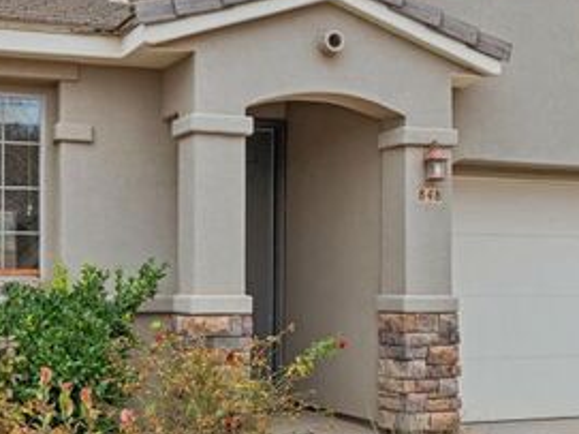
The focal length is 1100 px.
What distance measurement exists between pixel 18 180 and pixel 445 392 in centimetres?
393

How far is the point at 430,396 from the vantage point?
8958 mm

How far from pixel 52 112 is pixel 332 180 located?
2682 millimetres

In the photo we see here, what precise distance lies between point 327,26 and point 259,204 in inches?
108

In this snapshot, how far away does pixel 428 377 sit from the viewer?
8967 mm

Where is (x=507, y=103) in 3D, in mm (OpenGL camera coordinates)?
(1975, 1022, -10071)

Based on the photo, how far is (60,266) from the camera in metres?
8.53

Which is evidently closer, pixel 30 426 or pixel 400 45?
pixel 30 426

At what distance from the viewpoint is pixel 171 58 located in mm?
8823

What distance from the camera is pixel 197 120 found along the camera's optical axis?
849 cm

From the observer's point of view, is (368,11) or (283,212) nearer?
(368,11)

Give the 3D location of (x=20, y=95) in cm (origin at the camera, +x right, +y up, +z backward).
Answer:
(-221, 100, -905)

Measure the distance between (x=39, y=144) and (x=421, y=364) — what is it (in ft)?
11.9

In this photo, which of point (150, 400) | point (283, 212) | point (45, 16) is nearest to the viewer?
point (150, 400)

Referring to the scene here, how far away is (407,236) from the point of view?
29.6 feet

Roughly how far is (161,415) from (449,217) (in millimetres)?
3478

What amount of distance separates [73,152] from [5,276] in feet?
3.78

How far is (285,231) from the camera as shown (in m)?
11.1

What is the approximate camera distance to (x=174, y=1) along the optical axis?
836 centimetres

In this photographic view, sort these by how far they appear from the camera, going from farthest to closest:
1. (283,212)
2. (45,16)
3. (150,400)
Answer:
1. (283,212)
2. (45,16)
3. (150,400)

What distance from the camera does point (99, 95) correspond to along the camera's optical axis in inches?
357

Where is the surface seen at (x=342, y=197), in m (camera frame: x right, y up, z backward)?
(0.49, 0.17, -10.10)

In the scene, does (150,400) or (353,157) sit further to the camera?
(353,157)
